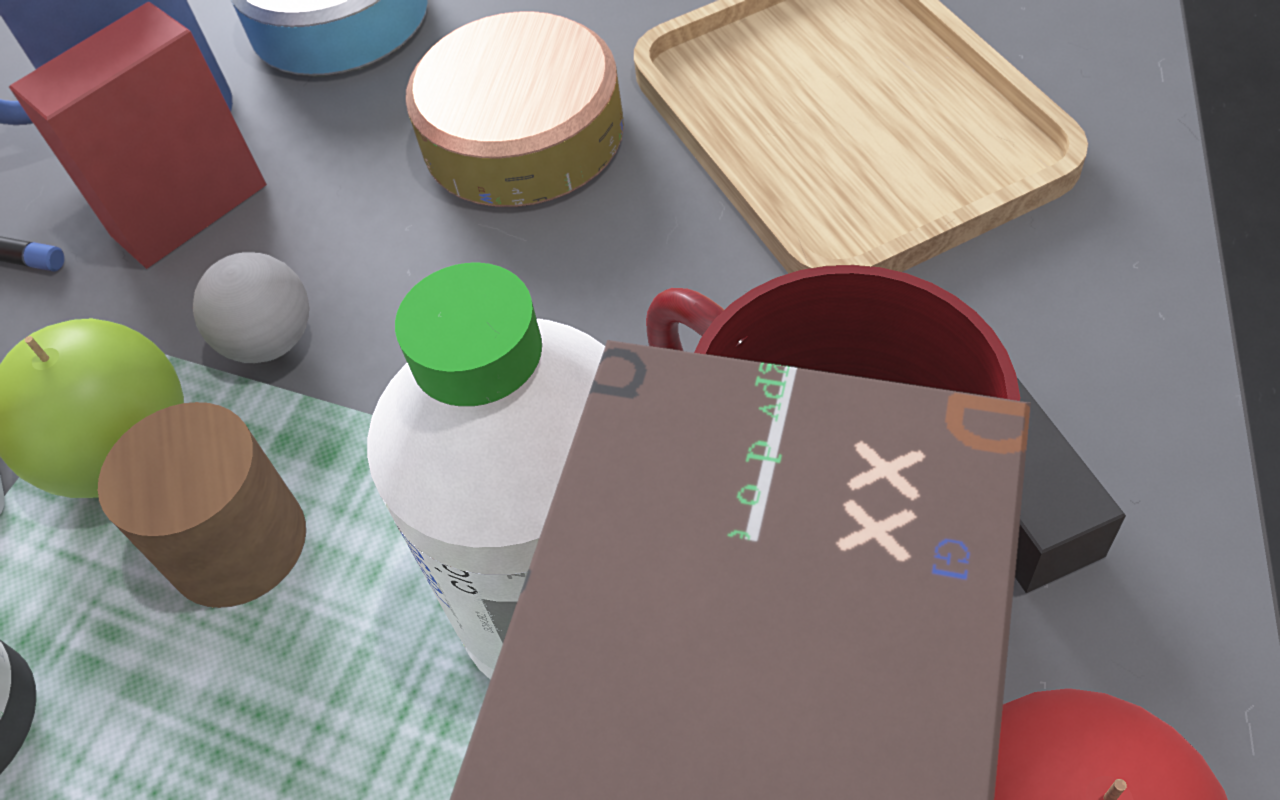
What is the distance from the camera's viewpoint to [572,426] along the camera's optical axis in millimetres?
267

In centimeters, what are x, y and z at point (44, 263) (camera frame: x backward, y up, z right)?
(-46.8, 5.5, -23.8)

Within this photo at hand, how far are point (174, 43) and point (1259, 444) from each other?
53.64 inches

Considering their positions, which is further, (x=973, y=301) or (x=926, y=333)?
(x=973, y=301)

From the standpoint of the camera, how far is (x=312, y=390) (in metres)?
0.427

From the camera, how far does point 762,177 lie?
1.516 feet

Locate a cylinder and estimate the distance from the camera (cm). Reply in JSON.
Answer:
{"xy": [203, 504], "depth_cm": 34.1}

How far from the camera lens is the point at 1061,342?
1.334 ft

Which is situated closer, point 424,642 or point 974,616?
point 974,616

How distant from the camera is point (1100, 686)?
1.105 ft

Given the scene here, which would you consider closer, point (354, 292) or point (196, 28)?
point (354, 292)

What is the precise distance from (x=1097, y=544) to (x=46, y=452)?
1.059 ft

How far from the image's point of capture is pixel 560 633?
147 mm

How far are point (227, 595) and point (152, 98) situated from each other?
19.0 centimetres

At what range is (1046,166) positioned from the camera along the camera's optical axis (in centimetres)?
45.0

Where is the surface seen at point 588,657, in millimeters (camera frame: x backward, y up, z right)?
(-144, -32, -6)

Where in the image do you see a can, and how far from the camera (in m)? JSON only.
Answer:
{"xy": [516, 109], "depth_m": 0.451}

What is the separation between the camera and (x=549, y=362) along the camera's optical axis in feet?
0.872
